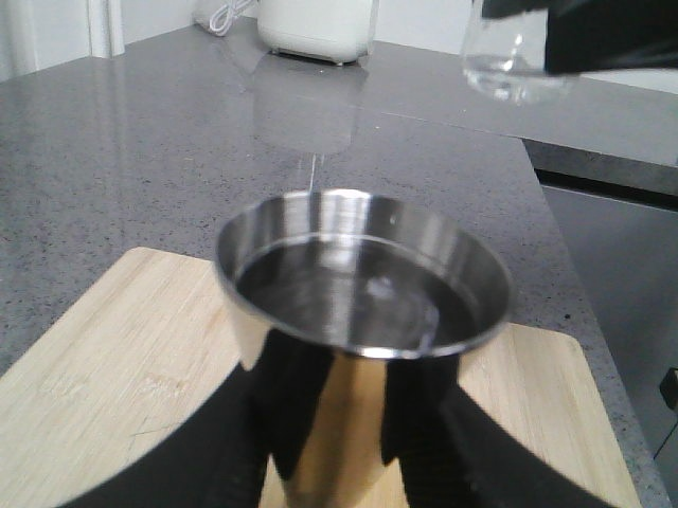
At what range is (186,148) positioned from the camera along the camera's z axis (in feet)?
1.727

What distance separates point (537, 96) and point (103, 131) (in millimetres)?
466

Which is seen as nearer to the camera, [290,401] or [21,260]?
[290,401]

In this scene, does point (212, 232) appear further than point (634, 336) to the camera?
No

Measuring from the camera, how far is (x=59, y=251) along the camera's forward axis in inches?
13.58

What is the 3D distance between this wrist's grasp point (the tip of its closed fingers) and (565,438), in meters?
0.175

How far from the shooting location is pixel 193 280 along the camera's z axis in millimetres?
308

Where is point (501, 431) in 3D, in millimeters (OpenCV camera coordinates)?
(25, 31, 83)

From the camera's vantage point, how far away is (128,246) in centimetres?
36.2

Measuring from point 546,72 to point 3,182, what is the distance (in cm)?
40.8

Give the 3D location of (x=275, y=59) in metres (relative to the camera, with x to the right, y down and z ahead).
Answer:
(-0.111, -0.303, 0.917)

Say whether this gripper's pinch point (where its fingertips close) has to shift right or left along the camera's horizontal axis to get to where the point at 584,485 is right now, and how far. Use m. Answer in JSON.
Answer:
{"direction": "right", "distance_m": 0.032}

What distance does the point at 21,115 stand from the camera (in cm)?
53.6

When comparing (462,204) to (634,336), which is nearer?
(462,204)

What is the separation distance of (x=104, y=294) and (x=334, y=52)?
72.7cm

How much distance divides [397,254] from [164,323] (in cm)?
20.0

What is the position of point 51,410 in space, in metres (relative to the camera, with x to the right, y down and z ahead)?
(-0.120, 0.074, 0.219)

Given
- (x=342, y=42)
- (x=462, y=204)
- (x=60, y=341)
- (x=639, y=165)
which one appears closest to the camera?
(x=60, y=341)

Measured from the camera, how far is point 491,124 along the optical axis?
75.7cm

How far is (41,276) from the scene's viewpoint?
0.320m

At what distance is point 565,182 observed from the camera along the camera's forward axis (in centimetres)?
74.1

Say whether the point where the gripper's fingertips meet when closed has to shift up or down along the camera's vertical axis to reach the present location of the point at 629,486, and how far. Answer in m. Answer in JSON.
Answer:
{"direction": "down", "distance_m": 0.075}

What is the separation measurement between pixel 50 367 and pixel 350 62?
852 mm

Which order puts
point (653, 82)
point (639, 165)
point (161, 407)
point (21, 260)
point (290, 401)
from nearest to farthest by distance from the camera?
point (290, 401)
point (161, 407)
point (21, 260)
point (639, 165)
point (653, 82)

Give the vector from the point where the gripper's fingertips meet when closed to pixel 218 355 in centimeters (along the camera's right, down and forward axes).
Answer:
(-6.0, 2.8, 14.4)

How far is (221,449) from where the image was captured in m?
0.081

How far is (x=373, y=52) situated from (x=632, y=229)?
63.4 centimetres
